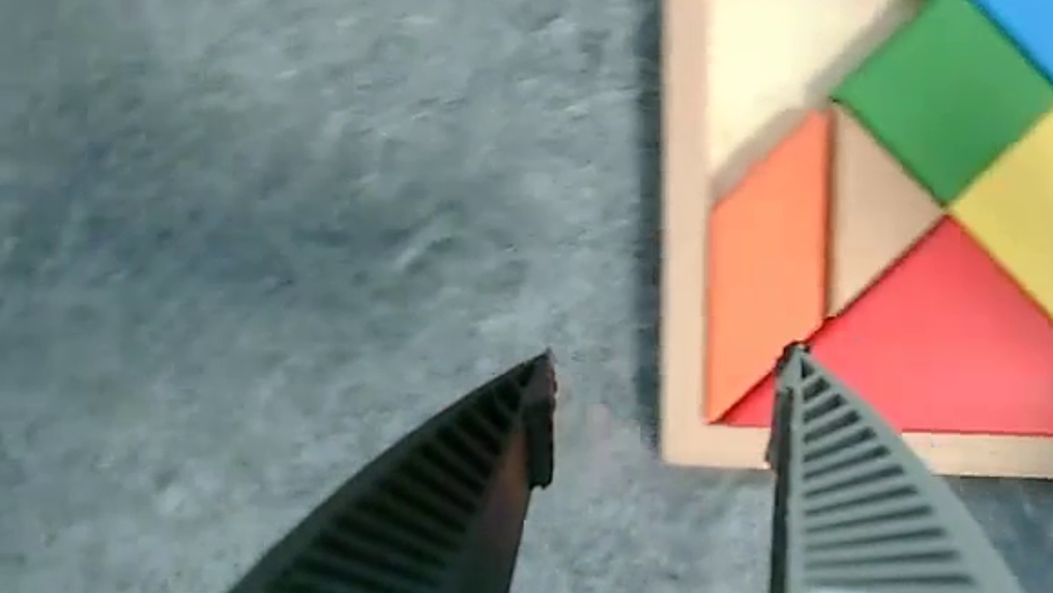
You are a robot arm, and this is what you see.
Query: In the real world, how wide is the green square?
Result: 36 mm
